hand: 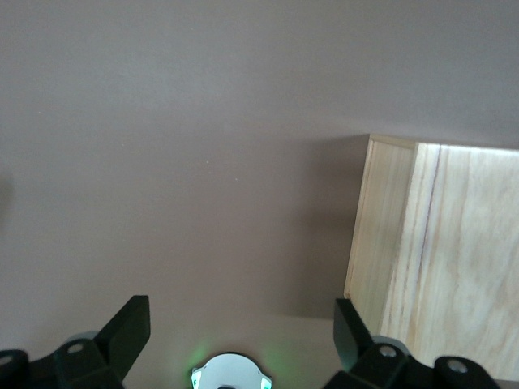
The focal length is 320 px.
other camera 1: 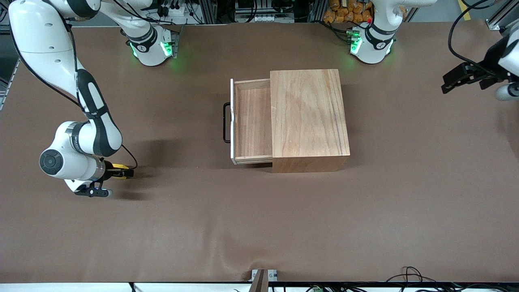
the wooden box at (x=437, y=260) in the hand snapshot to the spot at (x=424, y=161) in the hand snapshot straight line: 0.140 m.
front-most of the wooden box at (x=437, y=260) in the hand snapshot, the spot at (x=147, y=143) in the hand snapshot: The wooden box at (x=437, y=260) in the hand snapshot.
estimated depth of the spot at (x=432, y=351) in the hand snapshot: 0.467 m.
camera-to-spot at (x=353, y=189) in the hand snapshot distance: 0.624 m.
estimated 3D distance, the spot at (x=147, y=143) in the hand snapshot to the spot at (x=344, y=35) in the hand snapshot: 0.419 m.
